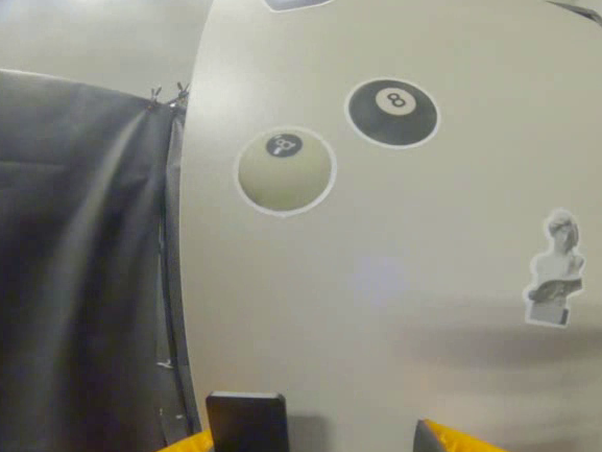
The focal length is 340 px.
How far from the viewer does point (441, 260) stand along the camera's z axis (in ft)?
0.42

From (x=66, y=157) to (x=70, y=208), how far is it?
164mm

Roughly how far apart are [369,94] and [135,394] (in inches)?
35.94

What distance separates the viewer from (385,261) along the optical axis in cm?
12.8

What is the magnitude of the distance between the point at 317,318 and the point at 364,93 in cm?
11.1

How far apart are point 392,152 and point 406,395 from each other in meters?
0.12

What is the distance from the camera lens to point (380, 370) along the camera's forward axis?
0.396ft

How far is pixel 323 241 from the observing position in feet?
0.42

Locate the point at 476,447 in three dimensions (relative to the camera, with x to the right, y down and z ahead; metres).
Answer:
(0.064, 0.089, 0.087)

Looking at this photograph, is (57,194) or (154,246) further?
(154,246)

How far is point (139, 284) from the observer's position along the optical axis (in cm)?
83.4

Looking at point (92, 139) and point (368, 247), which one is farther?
point (92, 139)

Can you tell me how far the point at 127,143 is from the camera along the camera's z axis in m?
0.91

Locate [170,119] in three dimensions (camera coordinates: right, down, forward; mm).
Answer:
(-434, -428, 1049)

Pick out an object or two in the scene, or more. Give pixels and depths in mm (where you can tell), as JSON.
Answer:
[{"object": "cream ball", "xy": [285, 170]}, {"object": "cabinet door", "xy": [447, 303], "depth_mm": 125}, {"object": "black eight ball", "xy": [392, 112], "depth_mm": 137}]

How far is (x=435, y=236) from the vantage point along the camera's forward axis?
0.13m

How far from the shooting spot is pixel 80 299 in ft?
2.26

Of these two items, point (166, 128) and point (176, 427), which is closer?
point (176, 427)
